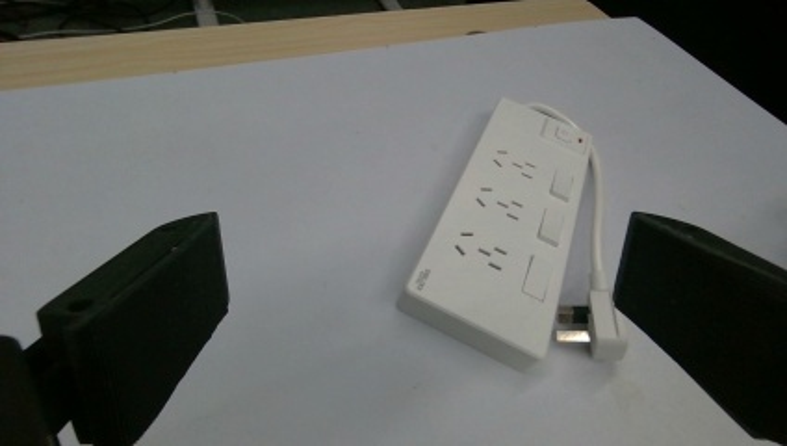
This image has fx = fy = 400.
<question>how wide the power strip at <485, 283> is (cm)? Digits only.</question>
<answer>8.4</answer>
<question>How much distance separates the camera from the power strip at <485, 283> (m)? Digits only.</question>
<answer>0.238</answer>
